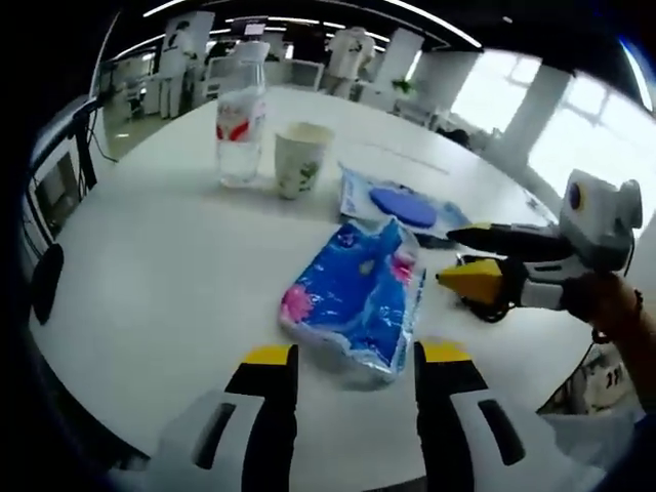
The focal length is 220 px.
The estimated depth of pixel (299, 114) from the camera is 19.7 inches.
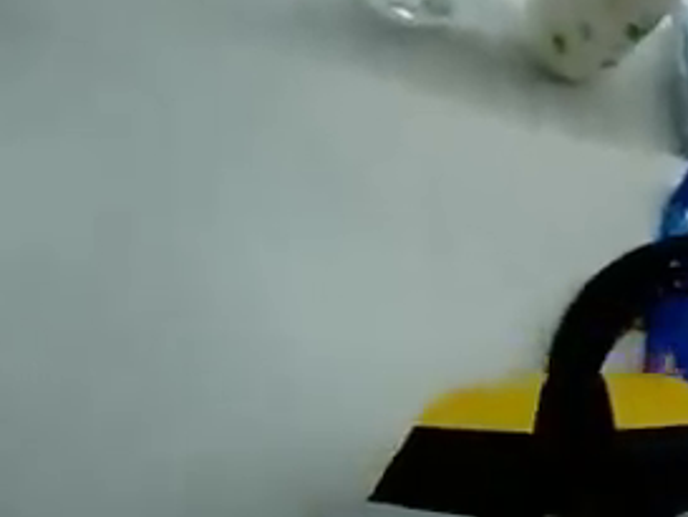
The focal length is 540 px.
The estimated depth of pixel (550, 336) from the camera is 6.7 inches.
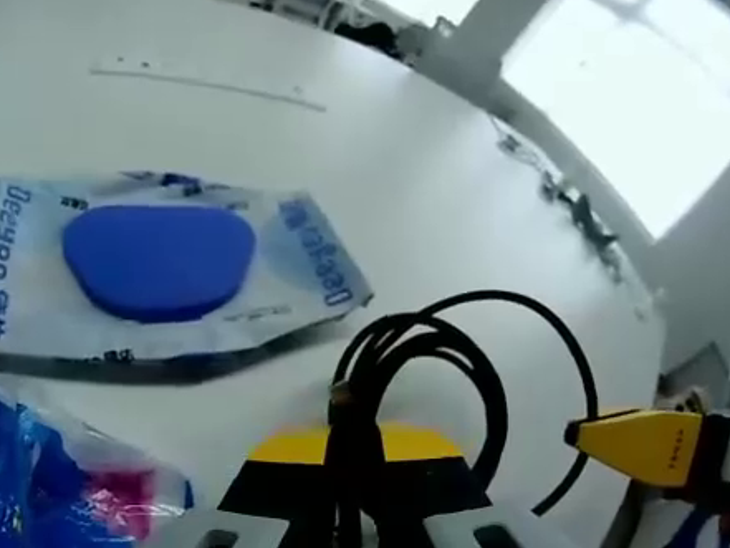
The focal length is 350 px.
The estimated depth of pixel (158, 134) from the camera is 8.9 inches.
